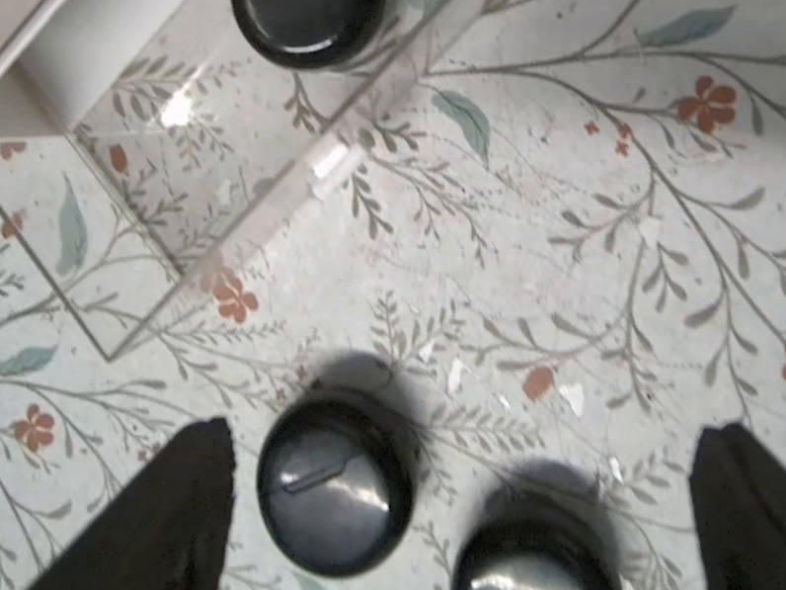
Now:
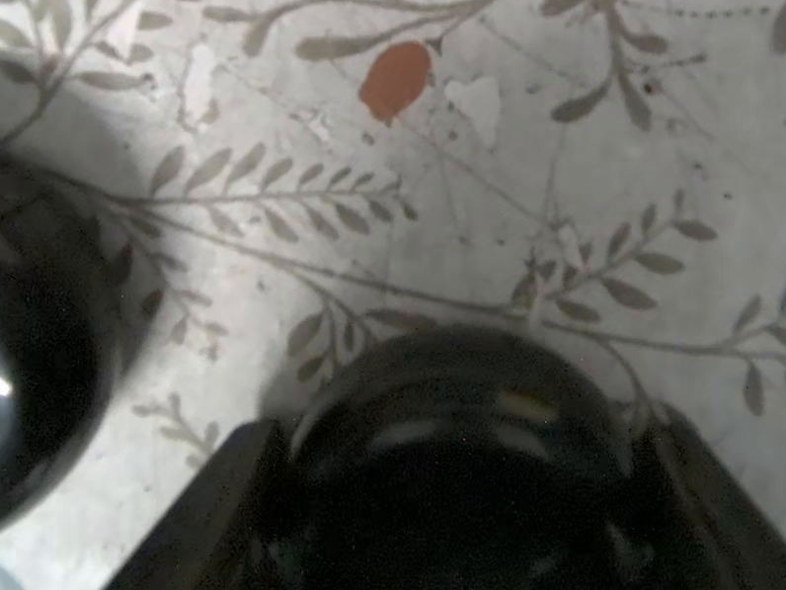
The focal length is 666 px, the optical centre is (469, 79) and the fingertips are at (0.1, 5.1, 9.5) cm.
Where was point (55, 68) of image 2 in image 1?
[396, 364]
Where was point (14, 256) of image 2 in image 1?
[391, 447]
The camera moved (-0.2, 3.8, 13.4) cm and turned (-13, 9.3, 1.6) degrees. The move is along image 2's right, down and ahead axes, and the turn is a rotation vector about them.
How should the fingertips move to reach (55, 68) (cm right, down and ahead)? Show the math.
Match in image 1: (396, 364)
Lens distortion: small
With the camera's turn undone = (396, 364) rotated by (13, -9.3, -1.6) degrees = (298, 207)
Parallax in x = 298 - 55 = 243 px
Pixels from centre = 298 - 469 = -171 px
Depth = (focal length × move right - pixels from centre × move ahead) / parallax = (666 × (-0.2) - (-171) × 13.4) / 243 = (-133.2 - (-2291.4)) / 243 = 2158.2 / 243 = 8.9 cm
Right of the camera = (x - centre x) × depth / focal length = (55 - 469) × 8.9 / 666 = -5.5 cm
Down from the camera = (y - centre y) × depth / focal length = (68 - 79) × 8.9 / 666 = -0.1 cm
Offset = (right, down, depth) - fingertips = (-5.5, -0.1, 8.9) - (0.1, 5.1, 9.5) = (-5.6, -5.2, -0.6) cm
Would closing now pinch that exact spot? no
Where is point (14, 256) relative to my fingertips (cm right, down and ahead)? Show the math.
Match in image 1: (391, 447)
Lens distortion: small
With the camera's turn undone = (391, 447) rotated by (13, -9.3, -1.6) degrees = (298, 280)
Parallax in x = 298 - 14 = 284 px
Pixels from centre = 298 - 469 = -171 px
Depth = (focal length × move right - pixels from centre × move ahead) / parallax = (666 × (-0.2) - (-171) × 13.4) / 284 = (-133.2 - (-2291.4)) / 284 = 2158.2 / 284 = 7.6 cm
Right of the camera = (x - centre x) × depth / focal length = (14 - 469) × 7.6 / 666 = -5.2 cm
Down from the camera = (y - centre y) × depth / focal length = (256 - 79) × 7.6 / 666 = 2.0 cm
Offset = (right, down, depth) - fingertips = (-5.2, 2.0, 7.6) - (0.1, 5.1, 9.5) = (-5.3, -3.1, -1.9) cm
Would closing now pinch that exact spot? no
